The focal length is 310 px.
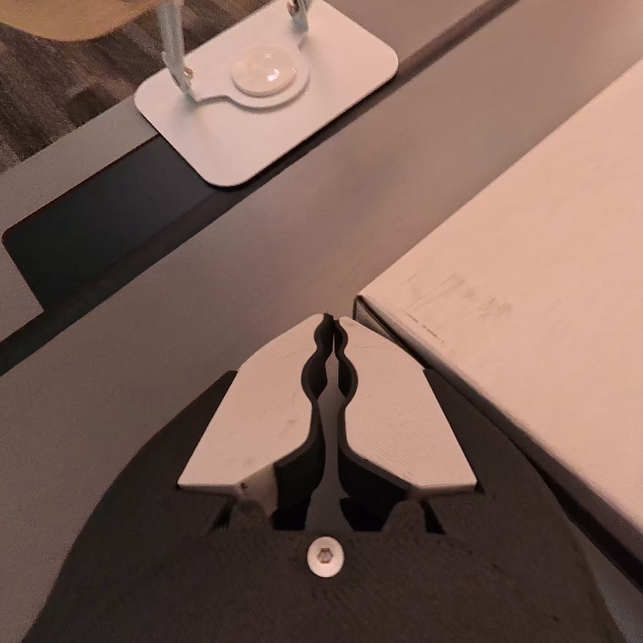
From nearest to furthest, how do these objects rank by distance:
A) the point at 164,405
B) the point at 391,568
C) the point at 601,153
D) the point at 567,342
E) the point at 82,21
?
1. the point at 391,568
2. the point at 567,342
3. the point at 601,153
4. the point at 82,21
5. the point at 164,405

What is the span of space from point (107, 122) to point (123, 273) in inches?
6.76

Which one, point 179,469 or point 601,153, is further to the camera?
point 601,153

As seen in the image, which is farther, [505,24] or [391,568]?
[505,24]

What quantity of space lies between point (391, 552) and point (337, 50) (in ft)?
1.355

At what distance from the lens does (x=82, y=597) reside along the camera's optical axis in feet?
0.157

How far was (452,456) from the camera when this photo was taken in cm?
6.7

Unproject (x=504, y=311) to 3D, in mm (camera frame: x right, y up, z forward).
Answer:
(66, 3, 109)

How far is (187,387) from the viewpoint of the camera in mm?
227

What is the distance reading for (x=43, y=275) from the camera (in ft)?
0.889

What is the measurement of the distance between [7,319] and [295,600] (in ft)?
1.079

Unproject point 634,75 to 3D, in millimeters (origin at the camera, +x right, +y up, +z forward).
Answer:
(150, 116, 150)

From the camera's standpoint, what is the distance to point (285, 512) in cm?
19.1

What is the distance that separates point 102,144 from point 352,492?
1.259 ft

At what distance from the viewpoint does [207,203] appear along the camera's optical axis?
11.12 inches

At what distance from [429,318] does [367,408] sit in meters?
0.050

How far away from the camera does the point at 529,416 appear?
91 millimetres

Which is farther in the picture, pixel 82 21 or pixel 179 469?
pixel 82 21

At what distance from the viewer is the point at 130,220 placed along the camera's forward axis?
28.3cm

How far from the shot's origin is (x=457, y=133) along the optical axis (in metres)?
0.284

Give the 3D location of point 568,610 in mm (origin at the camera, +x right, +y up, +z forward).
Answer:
(37, -44, 42)

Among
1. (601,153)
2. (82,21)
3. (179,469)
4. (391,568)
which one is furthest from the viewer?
(82,21)

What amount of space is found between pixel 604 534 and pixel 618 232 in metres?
0.106
